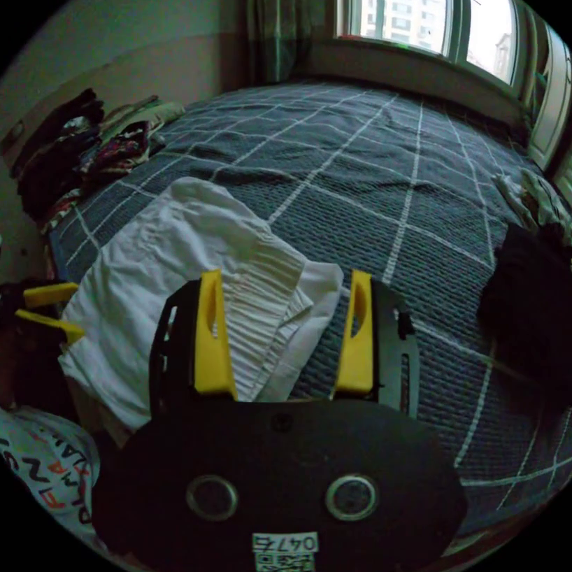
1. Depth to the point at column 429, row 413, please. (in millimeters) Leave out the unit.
161
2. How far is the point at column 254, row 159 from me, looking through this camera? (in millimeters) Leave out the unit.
406
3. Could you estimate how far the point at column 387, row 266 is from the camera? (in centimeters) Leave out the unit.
25.7
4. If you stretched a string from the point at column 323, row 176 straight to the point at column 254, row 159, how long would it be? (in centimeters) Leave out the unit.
17.5
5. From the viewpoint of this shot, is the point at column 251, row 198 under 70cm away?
Yep.
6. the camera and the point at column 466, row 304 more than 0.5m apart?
Nope.
